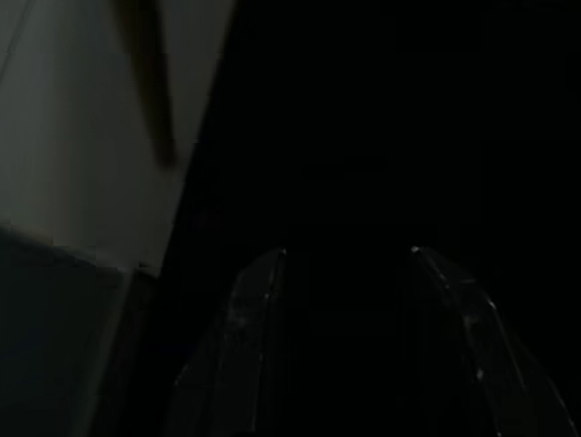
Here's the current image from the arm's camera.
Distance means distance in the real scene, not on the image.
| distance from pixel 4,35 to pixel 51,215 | 13.1 inches |
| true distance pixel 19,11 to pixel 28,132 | 8.9 inches |
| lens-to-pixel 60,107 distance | 33.4 inches |
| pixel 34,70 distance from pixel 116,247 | 13.1 inches |
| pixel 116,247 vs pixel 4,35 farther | pixel 4,35 |
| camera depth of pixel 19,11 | 35.5 inches |
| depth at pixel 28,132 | 33.1 inches |
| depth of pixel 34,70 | 34.2 inches |
